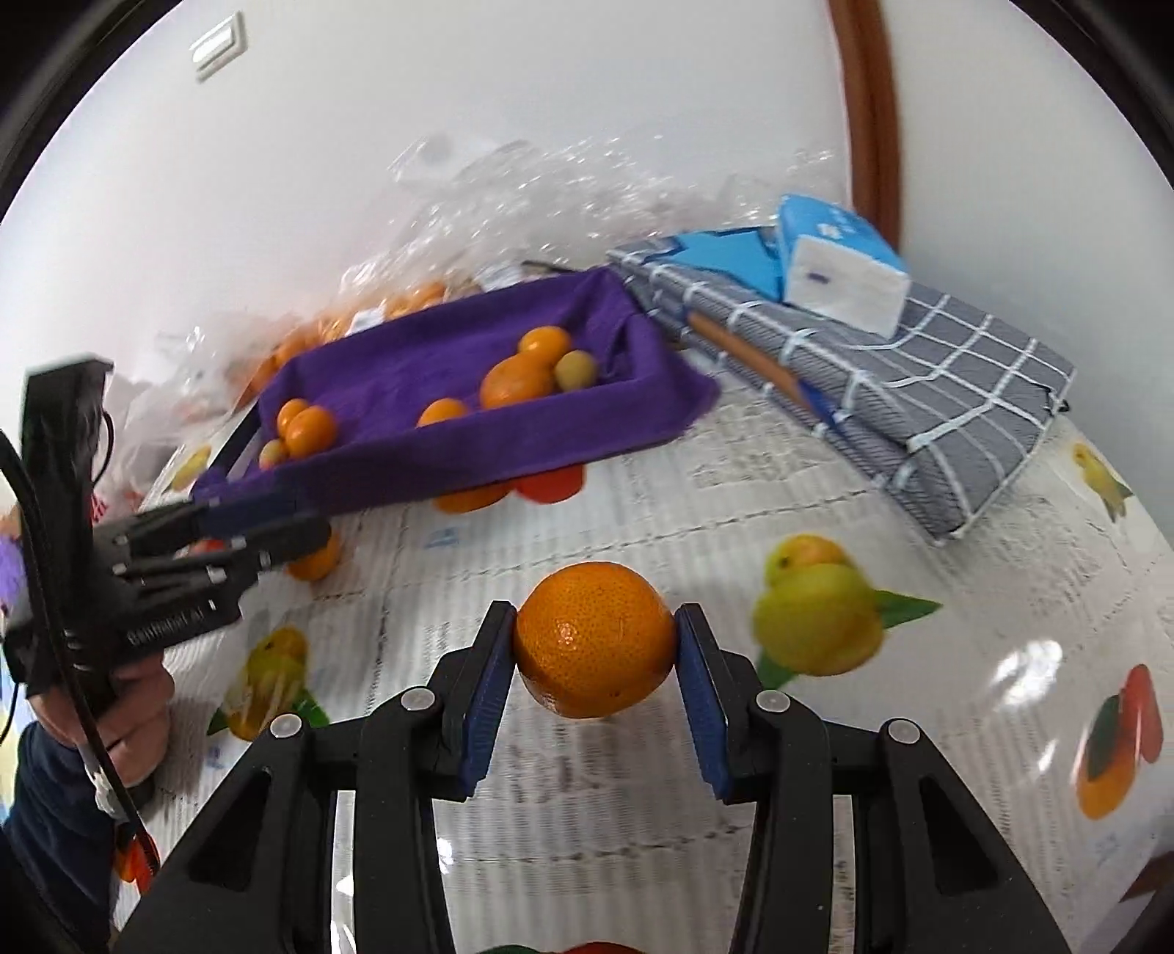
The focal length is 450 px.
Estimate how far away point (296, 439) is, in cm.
26.1
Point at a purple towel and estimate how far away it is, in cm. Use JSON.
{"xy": [376, 379], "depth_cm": 34.8}
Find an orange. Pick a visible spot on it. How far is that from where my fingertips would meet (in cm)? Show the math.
Where the fingertips would meet: at (599, 624), depth ≈ 12.9 cm
Orange: at (596, 634), depth ≈ 10.0 cm
Forward = object depth − fingertip depth = 10.0 − 12.9 = -2.9 cm
Right of the fingertips ≈ -0.1 cm
Down from the fingertips ≈ -0.6 cm
Distance = √(forward² + right² + down²) = √((-2.9)² + (-0.1)² + (-0.6)²) = 3.0 cm
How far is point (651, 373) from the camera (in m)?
0.214
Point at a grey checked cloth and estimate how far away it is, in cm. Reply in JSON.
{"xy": [943, 412], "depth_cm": 17.5}
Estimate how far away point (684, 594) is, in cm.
16.8
